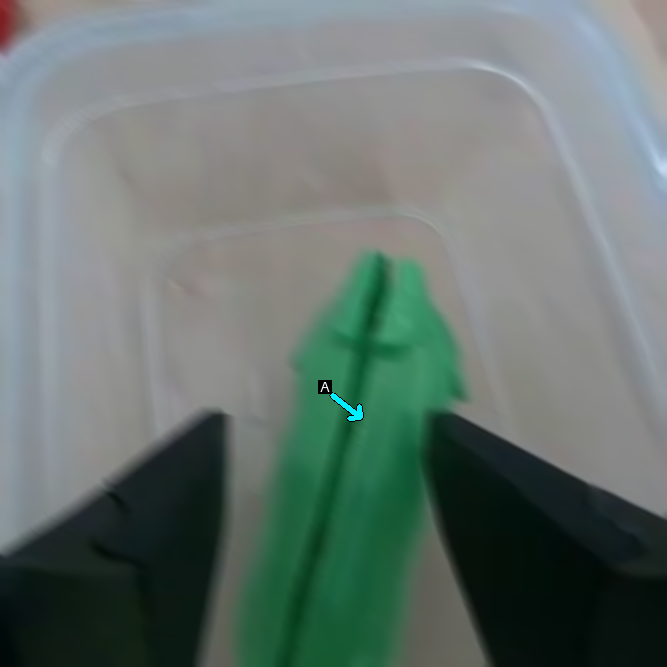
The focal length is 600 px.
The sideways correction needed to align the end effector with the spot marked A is 0.2 inches right.
